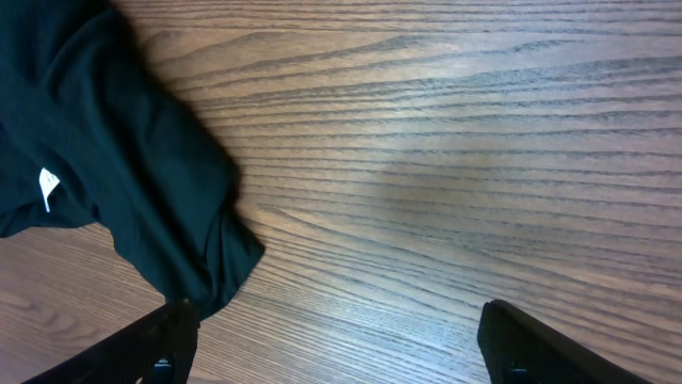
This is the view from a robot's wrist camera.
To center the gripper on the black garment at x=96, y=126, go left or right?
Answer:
left
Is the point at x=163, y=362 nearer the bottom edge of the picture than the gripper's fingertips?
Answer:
yes
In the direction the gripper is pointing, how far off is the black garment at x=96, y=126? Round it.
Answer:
around 16 cm
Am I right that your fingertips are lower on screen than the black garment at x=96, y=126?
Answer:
yes
